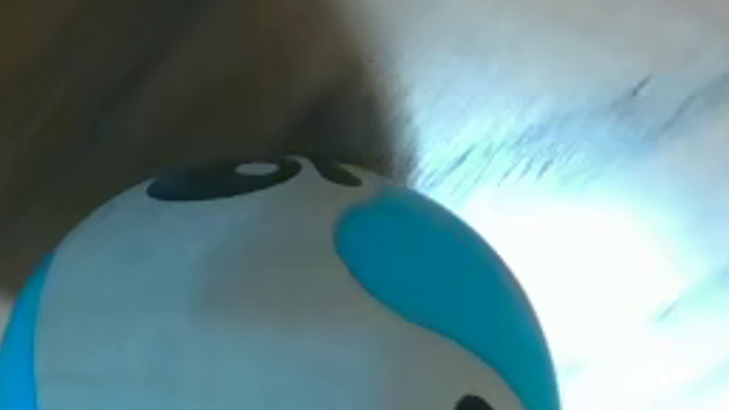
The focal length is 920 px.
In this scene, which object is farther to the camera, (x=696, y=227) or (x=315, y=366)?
(x=696, y=227)

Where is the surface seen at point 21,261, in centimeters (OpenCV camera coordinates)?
(-3.9, 0.6, 10.1)

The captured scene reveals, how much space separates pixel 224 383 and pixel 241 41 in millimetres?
41

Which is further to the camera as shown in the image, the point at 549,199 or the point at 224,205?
the point at 549,199

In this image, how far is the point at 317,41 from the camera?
0.309ft

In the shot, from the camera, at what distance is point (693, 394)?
5.01 inches

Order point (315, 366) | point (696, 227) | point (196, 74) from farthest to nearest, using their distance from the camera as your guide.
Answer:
point (696, 227) > point (196, 74) > point (315, 366)

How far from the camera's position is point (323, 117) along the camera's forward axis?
0.099m

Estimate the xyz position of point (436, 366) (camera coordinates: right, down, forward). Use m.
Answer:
(0.005, 0.011, 0.069)

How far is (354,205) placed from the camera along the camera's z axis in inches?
3.05

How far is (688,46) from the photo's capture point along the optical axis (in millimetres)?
102

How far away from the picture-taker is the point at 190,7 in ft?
0.295

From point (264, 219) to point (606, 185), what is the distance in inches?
1.96

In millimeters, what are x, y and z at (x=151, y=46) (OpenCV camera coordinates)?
(-22, -16, 91)

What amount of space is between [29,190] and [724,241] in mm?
81

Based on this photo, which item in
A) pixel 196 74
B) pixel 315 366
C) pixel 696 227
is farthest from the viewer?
pixel 696 227

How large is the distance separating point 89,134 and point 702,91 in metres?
0.067

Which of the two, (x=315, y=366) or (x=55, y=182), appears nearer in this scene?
(x=315, y=366)

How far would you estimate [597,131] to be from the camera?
10.5 centimetres

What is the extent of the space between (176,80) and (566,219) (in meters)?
0.048

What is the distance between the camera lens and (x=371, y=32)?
9.5 centimetres

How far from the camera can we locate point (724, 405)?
129mm
